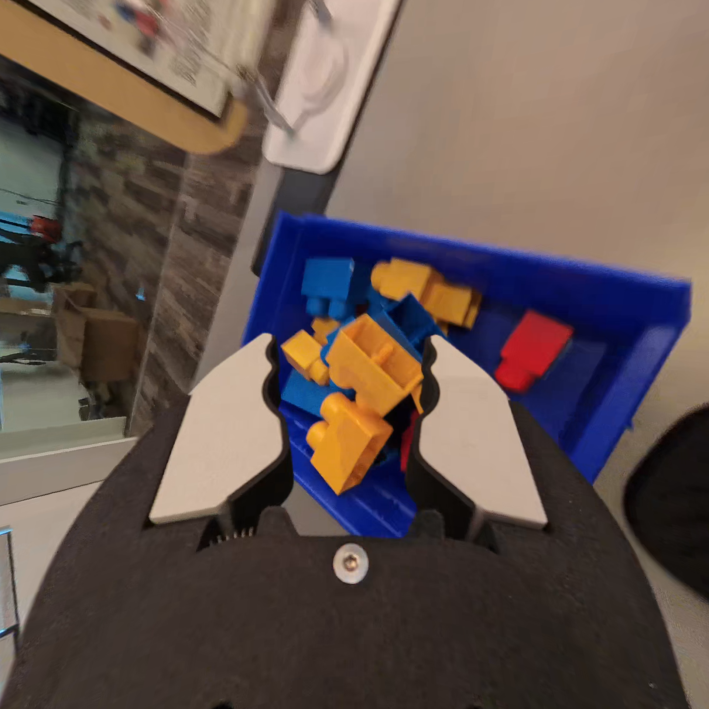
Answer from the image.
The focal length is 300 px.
Work out how far point (334, 16) is from the camera's viewpoint. I need it in cm. Digits only. 38.1
Work out how far point (510, 103) is from the camera's viewpoint. I need it in cm. Digits only. 25.7
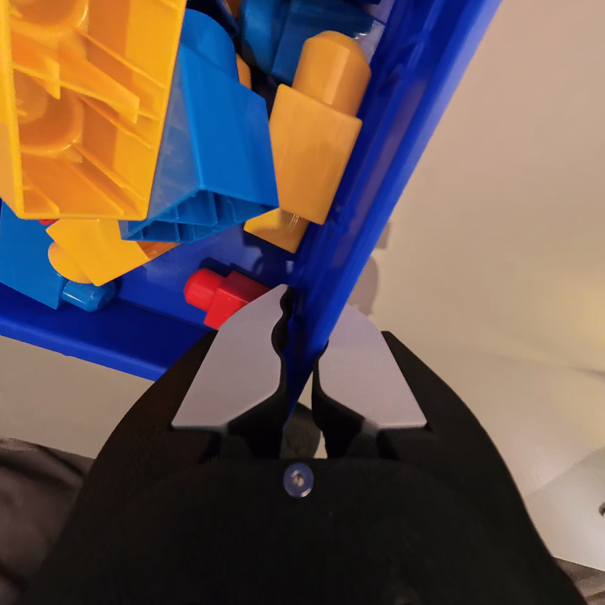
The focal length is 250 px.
Work out how far point (387, 82) is from the camera's viewpoint. I need it in cm. Digits only. 8.7
Work out how far point (324, 23) is from the camera's viewpoint. I need it in cm. Digits only. 10.0
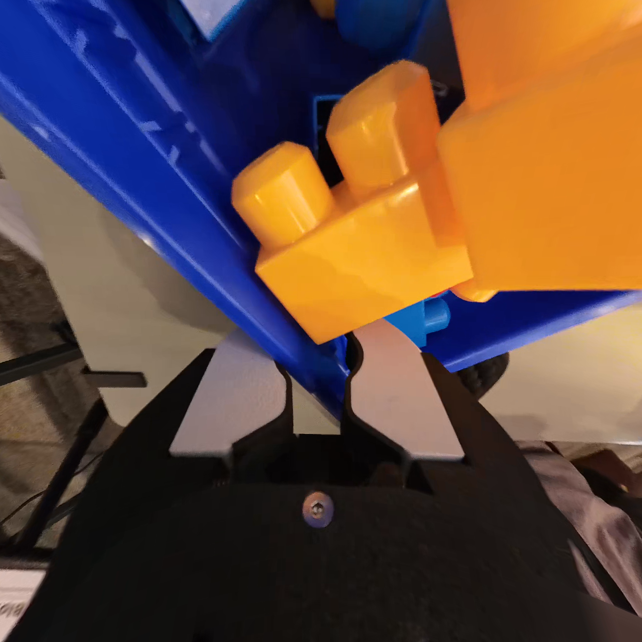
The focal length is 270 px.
Work out how far point (215, 367) is from the camera's viewpoint. I need it in cm. Digits only. 8.6
Work out how far point (356, 484) is from the camera's viewpoint. I need it in cm. Digits only. 33.6
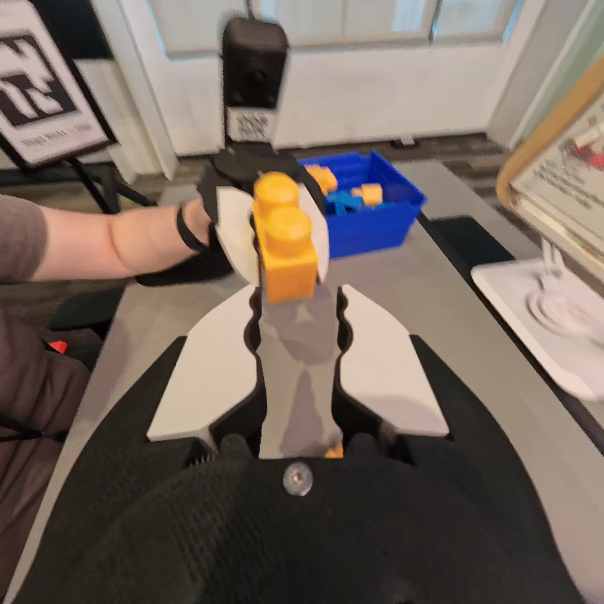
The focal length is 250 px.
Work out how far point (536, 125) is from the camera's viewpoint. I need it in cm. Digits only. 263.6
Work out how far point (123, 440) is from the camera's viewpoint. I need it in cm. Digits only. 6.0
